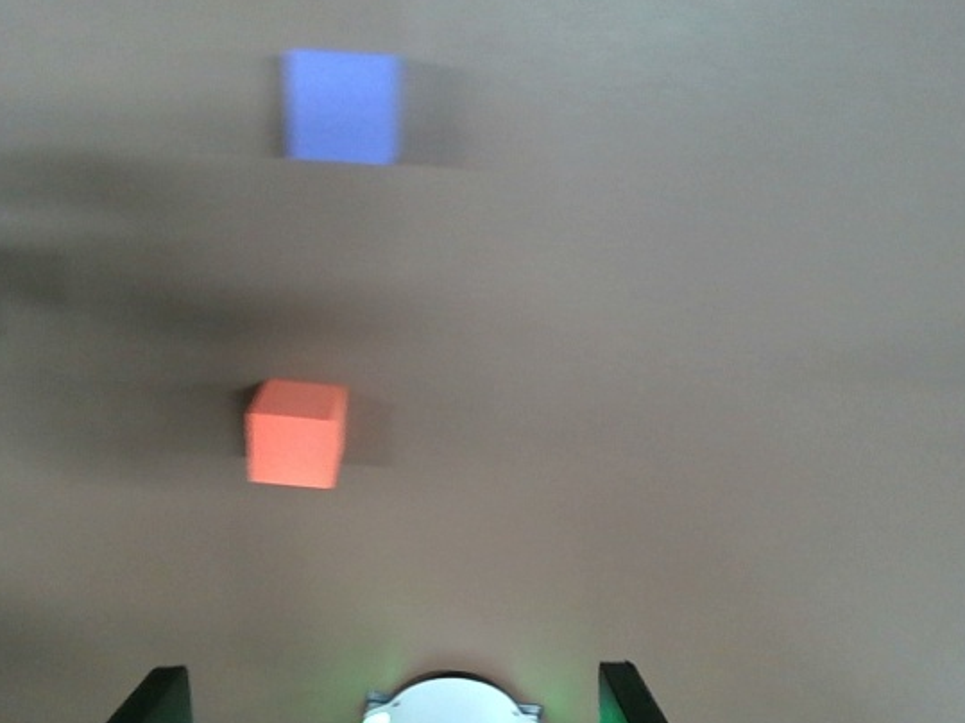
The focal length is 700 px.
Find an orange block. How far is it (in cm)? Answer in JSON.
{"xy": [296, 419], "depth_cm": 51.4}
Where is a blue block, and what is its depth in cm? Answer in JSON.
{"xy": [342, 97], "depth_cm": 40.1}
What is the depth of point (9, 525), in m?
0.646
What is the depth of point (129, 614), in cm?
69.4
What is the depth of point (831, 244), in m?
0.492
